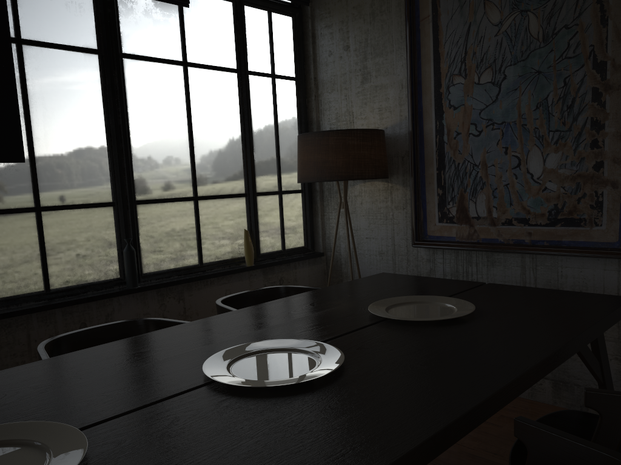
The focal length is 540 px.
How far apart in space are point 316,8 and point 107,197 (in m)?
2.63

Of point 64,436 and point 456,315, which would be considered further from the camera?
point 456,315

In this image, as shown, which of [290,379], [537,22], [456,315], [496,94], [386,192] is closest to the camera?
[290,379]

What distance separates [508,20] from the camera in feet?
12.0

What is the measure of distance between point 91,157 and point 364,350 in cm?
252

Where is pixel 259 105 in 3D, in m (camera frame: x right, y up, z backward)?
(-0.44, 1.27, -4.70)

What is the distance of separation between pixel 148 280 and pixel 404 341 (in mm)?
2366

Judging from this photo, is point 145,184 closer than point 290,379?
No

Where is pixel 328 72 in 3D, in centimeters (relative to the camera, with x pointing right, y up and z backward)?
(17, 163, -492)

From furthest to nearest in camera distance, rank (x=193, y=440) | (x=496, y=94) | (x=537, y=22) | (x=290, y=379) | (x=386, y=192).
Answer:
(x=386, y=192)
(x=496, y=94)
(x=537, y=22)
(x=290, y=379)
(x=193, y=440)

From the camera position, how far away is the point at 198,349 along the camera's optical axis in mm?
2267

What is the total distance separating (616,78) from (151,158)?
314 cm

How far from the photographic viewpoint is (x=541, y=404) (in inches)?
153

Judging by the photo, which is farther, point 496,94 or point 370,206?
point 370,206

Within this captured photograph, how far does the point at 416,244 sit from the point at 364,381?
2.66 metres

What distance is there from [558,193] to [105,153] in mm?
3093

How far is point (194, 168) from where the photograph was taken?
4246mm

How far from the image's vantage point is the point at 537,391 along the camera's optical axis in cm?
392

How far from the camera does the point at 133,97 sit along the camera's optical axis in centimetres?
386

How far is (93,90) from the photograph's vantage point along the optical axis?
3649mm

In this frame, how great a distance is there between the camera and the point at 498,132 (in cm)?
382

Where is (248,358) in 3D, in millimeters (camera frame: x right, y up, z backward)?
(-242, -427, -2114)

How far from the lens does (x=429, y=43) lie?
411 centimetres
